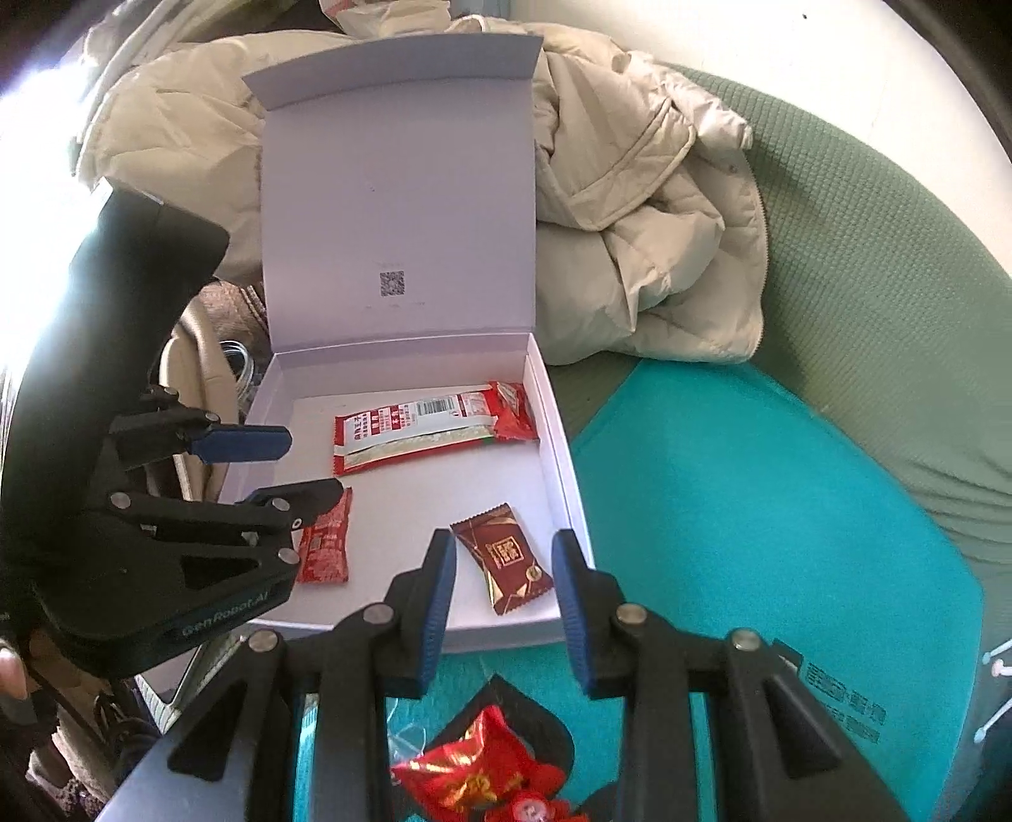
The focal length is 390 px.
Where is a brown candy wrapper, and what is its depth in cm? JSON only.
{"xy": [493, 537], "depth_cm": 23.9}
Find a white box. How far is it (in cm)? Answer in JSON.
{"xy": [398, 149], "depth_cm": 22.8}
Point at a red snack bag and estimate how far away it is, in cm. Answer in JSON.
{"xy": [321, 546], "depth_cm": 22.7}
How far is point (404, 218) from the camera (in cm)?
25.2
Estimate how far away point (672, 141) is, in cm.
26.6
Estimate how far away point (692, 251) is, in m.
0.291
